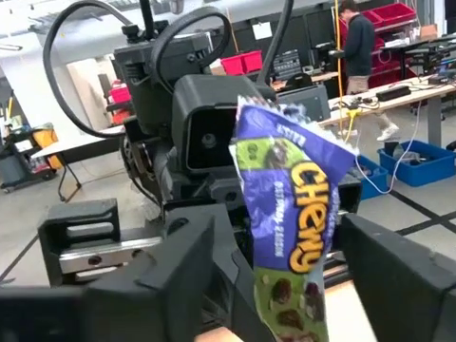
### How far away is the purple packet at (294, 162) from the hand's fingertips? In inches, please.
Roughly 1.1 inches

